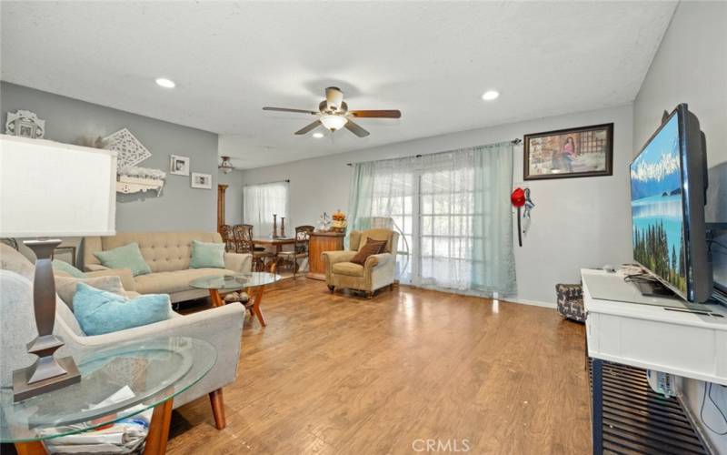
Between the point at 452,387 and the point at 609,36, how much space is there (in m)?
2.73

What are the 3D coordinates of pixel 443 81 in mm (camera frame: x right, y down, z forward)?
(778, -1411, 2877)

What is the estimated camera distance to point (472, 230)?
435cm

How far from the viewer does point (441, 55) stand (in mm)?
2410

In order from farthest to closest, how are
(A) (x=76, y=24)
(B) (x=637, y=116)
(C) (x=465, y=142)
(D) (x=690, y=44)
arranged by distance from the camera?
1. (C) (x=465, y=142)
2. (B) (x=637, y=116)
3. (A) (x=76, y=24)
4. (D) (x=690, y=44)

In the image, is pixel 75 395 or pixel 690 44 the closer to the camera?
pixel 75 395

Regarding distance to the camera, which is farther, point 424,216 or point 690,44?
point 424,216

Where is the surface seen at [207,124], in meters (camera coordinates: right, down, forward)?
(-2.23, -1.47, 4.25)

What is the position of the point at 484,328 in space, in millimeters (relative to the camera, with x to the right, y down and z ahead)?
(1243, 1029, 3047)

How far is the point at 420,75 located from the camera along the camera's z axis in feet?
9.07

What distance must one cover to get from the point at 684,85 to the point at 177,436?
339 cm

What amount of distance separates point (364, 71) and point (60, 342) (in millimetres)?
2654

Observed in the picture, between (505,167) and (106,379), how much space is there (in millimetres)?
4371

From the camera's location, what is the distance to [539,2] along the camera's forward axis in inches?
72.3

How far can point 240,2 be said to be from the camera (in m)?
1.86

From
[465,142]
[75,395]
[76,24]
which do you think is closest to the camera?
[75,395]

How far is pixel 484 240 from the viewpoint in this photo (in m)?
4.21

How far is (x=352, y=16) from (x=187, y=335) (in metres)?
2.11

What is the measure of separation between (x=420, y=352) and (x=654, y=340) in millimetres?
1611

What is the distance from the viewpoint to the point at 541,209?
3.89 m

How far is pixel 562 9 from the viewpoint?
190 cm

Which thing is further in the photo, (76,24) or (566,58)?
(566,58)

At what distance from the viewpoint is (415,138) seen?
4922 mm
